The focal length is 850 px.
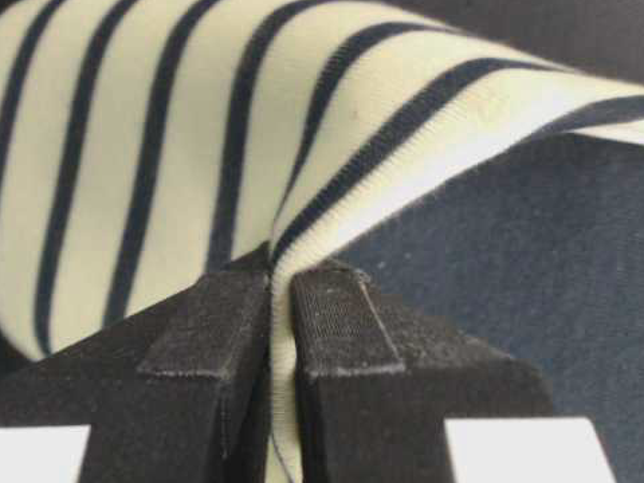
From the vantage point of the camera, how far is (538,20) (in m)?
0.211

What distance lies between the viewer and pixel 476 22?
211mm

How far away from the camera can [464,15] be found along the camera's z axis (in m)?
0.210

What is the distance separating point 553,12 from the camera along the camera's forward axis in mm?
211
